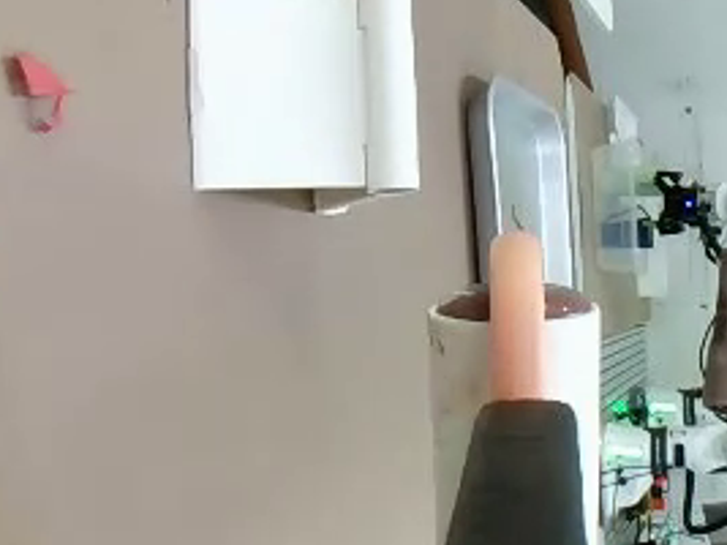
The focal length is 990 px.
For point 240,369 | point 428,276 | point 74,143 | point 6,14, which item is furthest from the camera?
point 428,276

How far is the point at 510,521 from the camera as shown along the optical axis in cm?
11.8

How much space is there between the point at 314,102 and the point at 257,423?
16.7cm

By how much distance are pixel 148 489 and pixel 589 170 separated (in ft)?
6.655

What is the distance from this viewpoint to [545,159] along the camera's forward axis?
1110mm

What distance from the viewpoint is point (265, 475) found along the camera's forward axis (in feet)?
1.682

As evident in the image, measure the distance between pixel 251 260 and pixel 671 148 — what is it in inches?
141.92

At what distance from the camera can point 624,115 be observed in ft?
8.973

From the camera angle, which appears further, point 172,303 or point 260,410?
point 260,410

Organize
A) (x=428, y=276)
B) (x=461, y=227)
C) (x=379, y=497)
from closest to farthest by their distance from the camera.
(x=379, y=497)
(x=428, y=276)
(x=461, y=227)

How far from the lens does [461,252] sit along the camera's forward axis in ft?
2.741

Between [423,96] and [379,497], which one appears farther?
[423,96]

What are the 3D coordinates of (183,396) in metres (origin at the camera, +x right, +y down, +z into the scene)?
(-0.083, 0.056, 0.448)

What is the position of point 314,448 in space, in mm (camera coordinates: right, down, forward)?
(-29, 101, 567)

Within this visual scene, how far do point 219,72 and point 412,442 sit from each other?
0.338 meters

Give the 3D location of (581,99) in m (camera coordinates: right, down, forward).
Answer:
(0.516, -0.423, 2.320)

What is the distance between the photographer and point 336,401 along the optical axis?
0.596 metres

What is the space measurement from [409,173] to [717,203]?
177.6 centimetres

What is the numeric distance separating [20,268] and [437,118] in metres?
0.496

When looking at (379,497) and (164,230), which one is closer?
(164,230)

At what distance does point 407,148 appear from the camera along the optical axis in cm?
48.7

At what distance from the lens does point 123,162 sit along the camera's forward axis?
418mm

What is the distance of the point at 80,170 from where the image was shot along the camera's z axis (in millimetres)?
393
